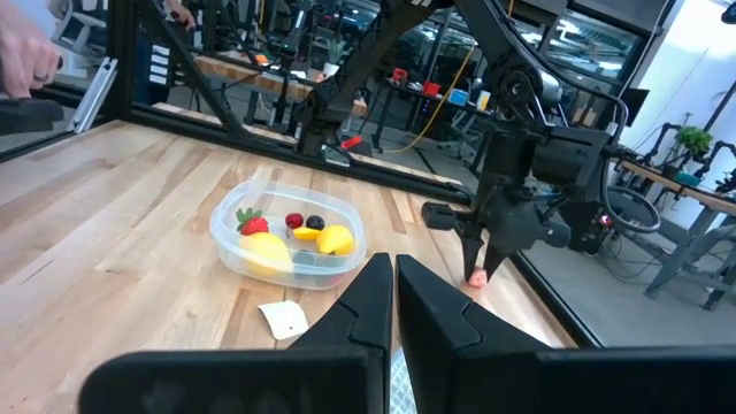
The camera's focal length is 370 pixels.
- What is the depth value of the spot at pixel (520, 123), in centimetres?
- 42.7 centimetres
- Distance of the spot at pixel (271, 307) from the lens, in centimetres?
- 36.3 centimetres
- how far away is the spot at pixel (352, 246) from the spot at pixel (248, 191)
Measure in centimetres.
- 15.0 centimetres
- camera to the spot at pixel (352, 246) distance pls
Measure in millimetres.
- 449 millimetres
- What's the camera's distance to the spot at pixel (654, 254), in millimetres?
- 3060 millimetres
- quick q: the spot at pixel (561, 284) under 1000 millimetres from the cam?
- no
